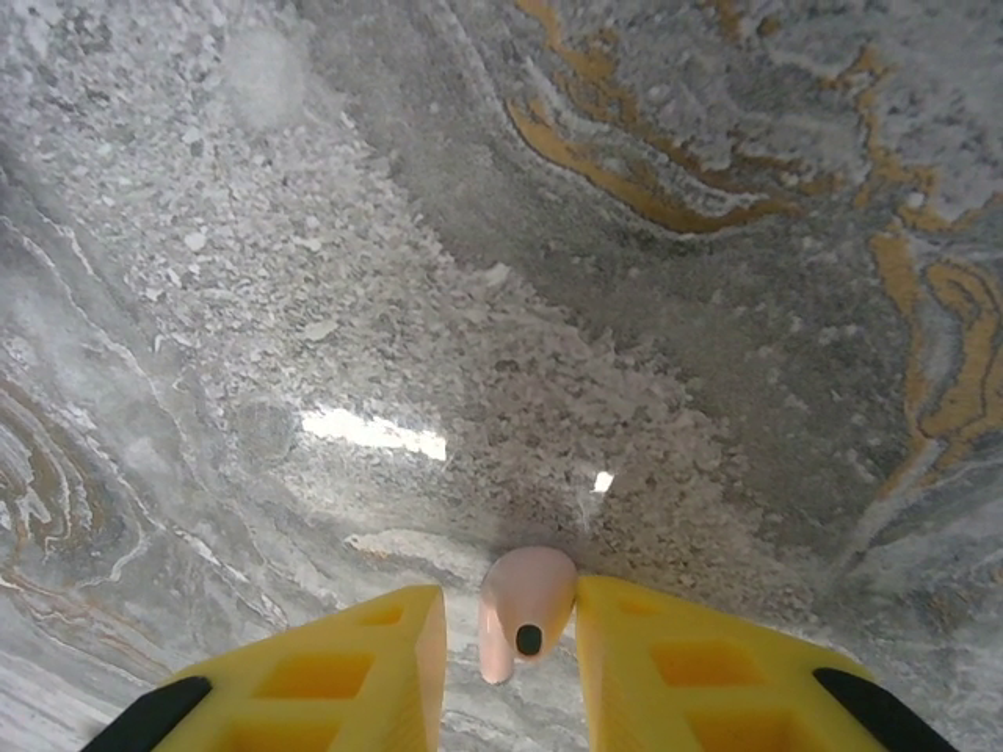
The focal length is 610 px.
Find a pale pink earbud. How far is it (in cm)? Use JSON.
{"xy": [527, 588], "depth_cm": 9.0}
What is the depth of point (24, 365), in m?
0.112
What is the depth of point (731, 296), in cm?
7.5
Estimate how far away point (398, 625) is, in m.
0.076
